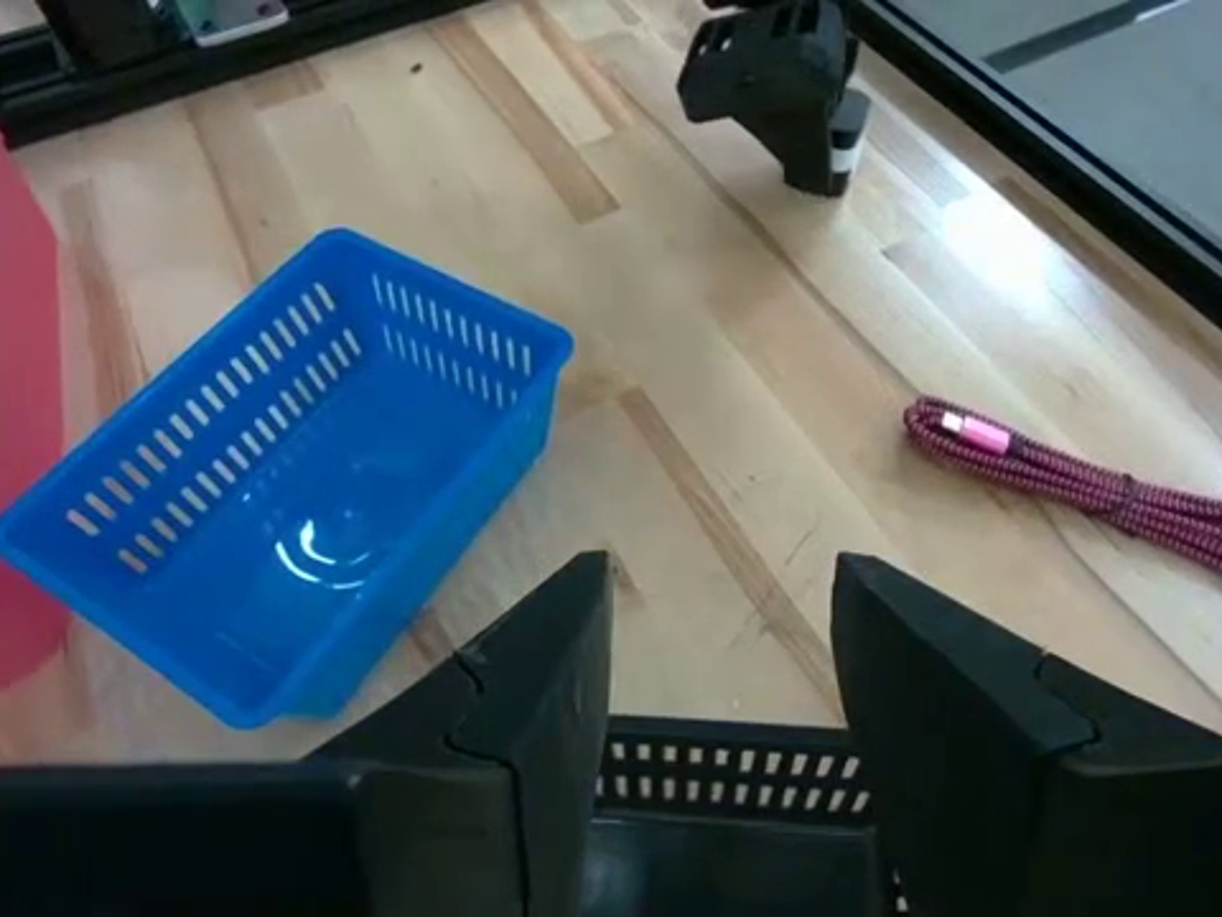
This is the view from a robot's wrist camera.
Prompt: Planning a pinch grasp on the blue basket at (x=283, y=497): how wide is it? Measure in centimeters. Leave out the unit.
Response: 15.2

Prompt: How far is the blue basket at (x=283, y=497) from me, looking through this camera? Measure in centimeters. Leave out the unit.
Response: 31.1

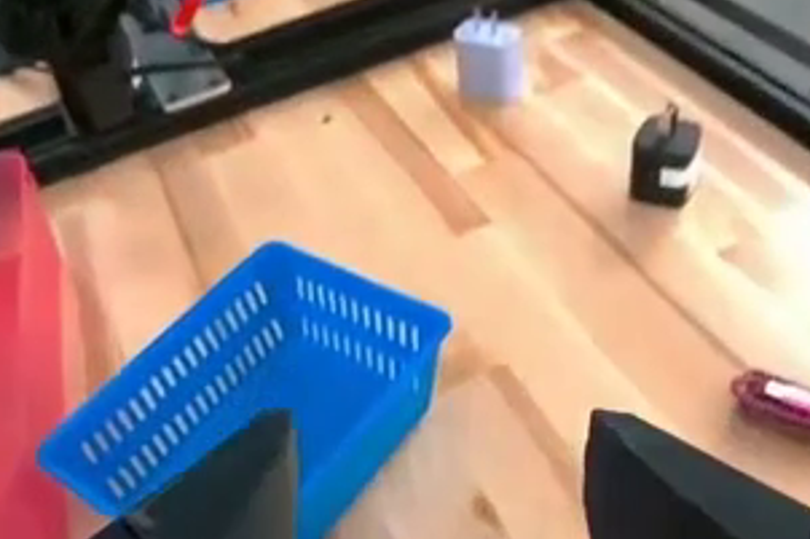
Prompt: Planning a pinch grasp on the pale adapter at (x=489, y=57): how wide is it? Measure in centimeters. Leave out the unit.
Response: 4.4

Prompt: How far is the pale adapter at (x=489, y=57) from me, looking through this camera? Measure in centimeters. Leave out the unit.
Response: 57.2

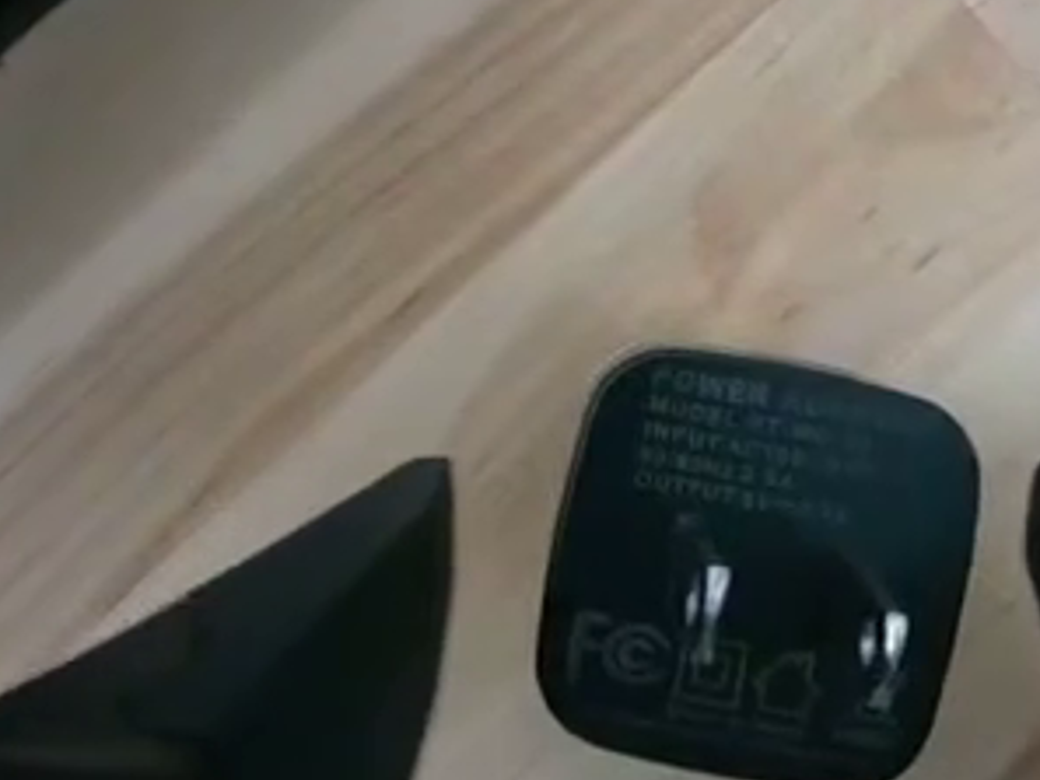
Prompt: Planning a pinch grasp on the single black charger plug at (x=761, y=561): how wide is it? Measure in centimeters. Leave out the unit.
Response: 3.2

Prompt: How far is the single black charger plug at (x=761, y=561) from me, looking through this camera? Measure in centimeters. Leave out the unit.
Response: 8.4

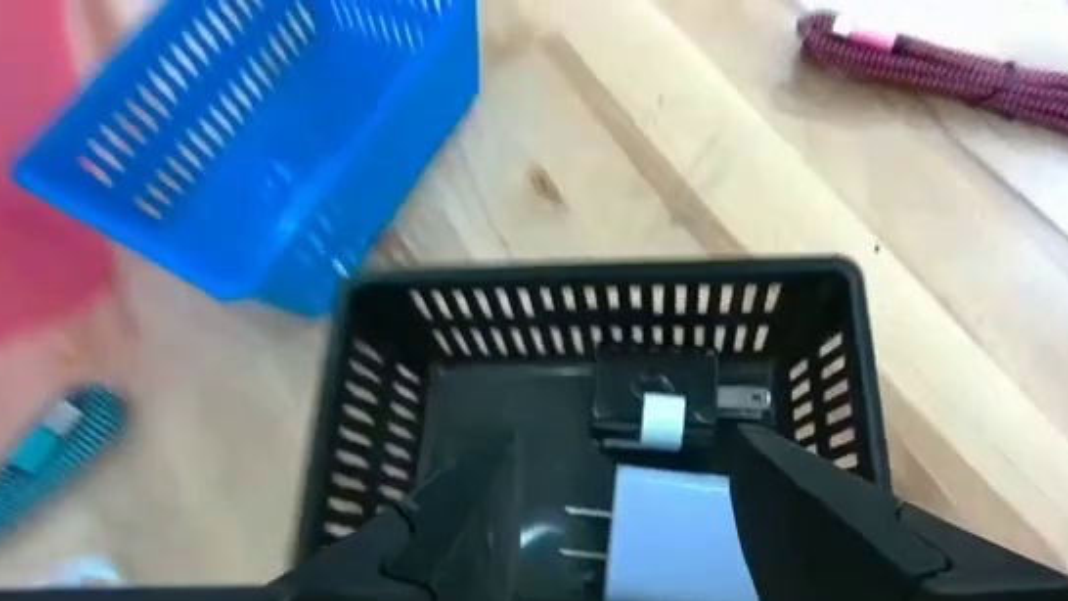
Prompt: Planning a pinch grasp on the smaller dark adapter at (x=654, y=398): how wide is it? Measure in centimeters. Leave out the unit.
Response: 3.6

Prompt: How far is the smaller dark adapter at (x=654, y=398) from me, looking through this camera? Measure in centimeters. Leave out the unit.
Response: 19.1

